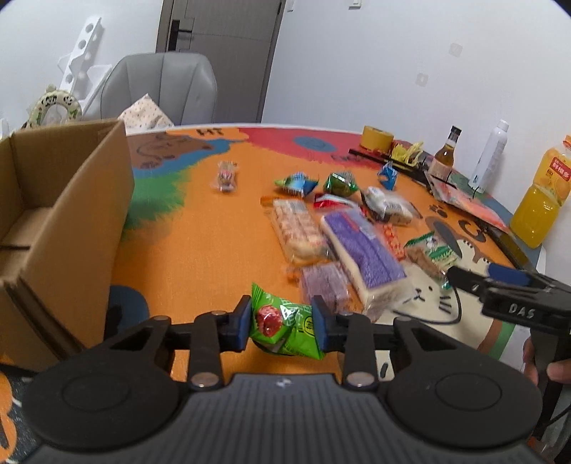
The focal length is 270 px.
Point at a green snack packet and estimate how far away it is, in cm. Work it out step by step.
Location: (339, 184)
Endpoints: (326, 179), (358, 187)
Apparent span = √((358 - 326)² + (187 - 179)²) = 33 px
Actual span ≈ 4.5 cm
Depth = focal length × actual span / apparent span = 270 × 4.5 / 33 = 36.8 cm
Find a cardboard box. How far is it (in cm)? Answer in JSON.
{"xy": [72, 263], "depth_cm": 10.6}
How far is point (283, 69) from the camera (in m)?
1.627
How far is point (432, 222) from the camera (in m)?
0.378
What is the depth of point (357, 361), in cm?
6.9
